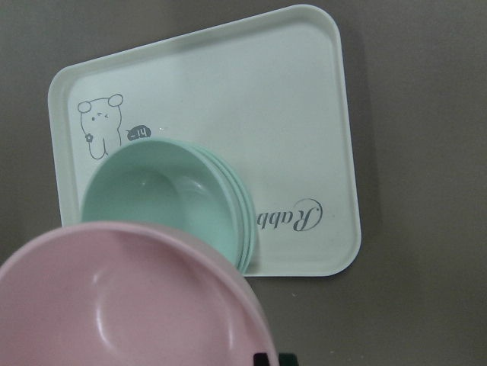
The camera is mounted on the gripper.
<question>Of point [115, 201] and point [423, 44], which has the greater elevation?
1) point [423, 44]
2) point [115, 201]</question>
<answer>2</answer>
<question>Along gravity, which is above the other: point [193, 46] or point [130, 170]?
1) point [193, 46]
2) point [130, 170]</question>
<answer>2</answer>
